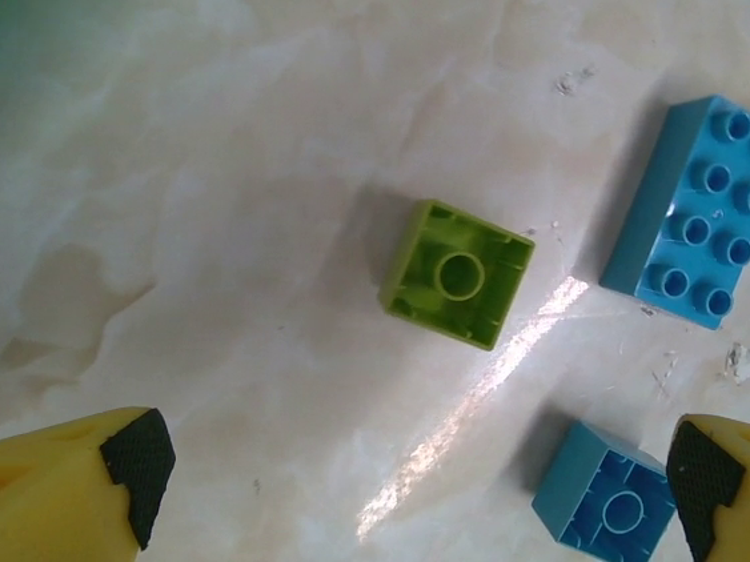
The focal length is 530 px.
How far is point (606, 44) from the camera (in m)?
0.16
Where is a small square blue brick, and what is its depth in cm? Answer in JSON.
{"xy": [605, 504], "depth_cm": 15.2}
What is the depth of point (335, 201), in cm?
15.3
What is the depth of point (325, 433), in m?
0.16
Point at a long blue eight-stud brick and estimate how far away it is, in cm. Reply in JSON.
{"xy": [700, 215], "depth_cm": 15.4}
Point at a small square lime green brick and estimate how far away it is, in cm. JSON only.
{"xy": [458, 275], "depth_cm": 14.5}
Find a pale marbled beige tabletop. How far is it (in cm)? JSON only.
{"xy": [263, 123], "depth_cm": 14.7}
